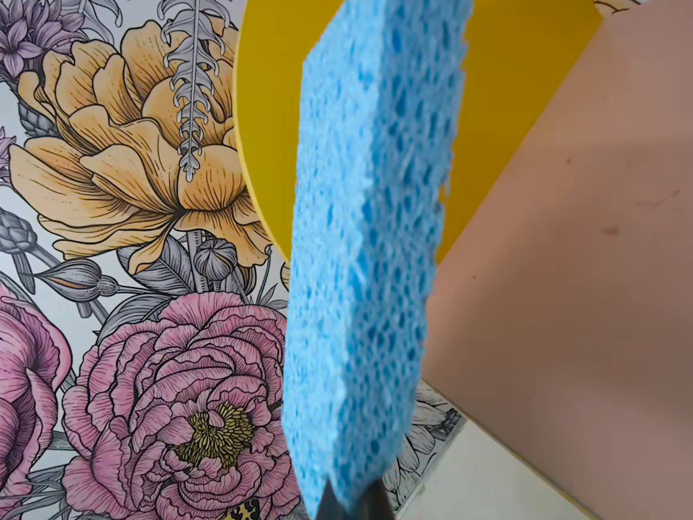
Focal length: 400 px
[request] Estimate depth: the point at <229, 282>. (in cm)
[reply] ~51 cm
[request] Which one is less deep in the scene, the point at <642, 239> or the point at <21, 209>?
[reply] the point at <642, 239>
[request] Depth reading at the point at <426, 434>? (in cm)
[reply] ~66 cm
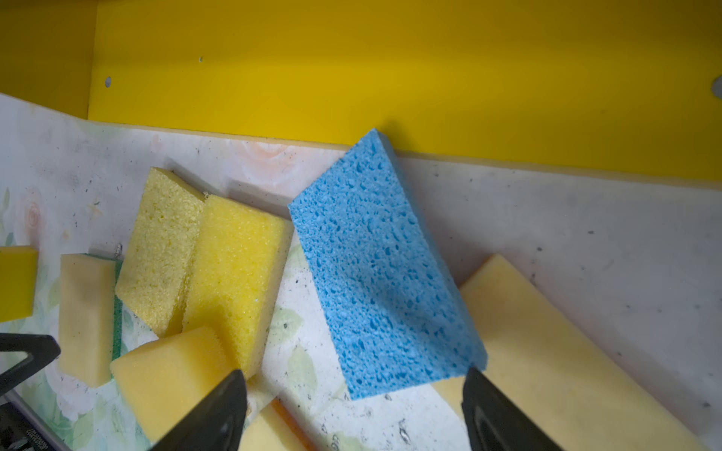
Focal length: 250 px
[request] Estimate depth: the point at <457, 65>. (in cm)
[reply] ~14 cm
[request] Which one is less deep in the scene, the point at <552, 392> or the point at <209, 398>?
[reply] the point at <209, 398>
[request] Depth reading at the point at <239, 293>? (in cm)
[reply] ~18 cm
